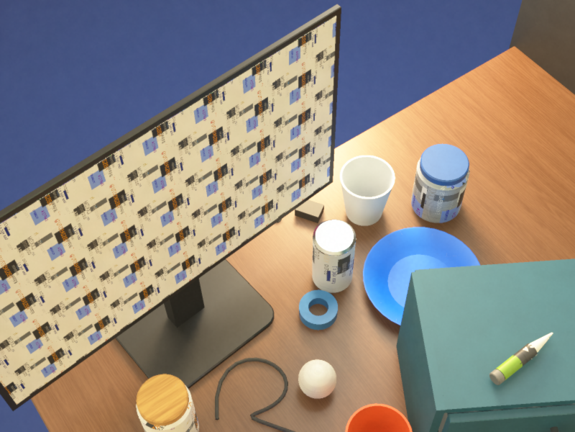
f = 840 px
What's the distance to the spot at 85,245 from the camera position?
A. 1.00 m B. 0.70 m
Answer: A
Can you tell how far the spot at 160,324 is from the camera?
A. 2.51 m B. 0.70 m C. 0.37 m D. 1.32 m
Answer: D
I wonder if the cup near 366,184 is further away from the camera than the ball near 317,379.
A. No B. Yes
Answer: B
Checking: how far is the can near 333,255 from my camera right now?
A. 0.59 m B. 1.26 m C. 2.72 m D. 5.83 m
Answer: B
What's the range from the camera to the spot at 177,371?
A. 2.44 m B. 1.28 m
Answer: B
